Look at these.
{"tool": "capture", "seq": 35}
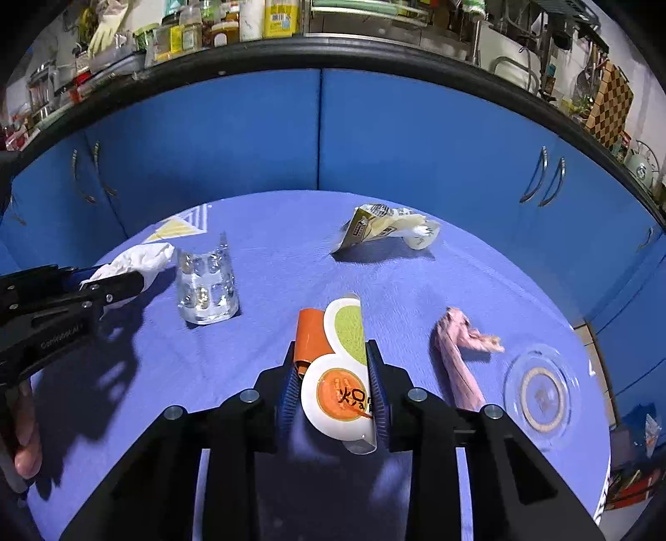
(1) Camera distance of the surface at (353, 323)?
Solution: 12.2cm
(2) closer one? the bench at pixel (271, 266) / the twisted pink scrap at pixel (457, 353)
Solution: the twisted pink scrap
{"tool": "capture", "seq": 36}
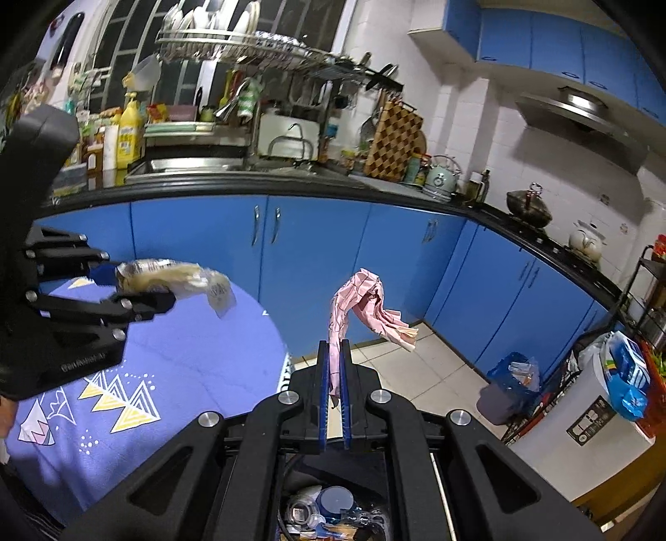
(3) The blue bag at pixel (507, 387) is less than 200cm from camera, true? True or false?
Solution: true
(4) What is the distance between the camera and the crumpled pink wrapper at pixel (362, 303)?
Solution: 13.2cm
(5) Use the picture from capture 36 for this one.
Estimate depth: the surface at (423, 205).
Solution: 97.8cm
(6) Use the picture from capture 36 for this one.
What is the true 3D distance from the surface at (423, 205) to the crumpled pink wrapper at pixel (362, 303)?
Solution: 97.5cm
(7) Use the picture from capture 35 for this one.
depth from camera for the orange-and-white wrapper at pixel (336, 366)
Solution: 9.8cm
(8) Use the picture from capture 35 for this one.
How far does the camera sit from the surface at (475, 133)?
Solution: 25.9cm
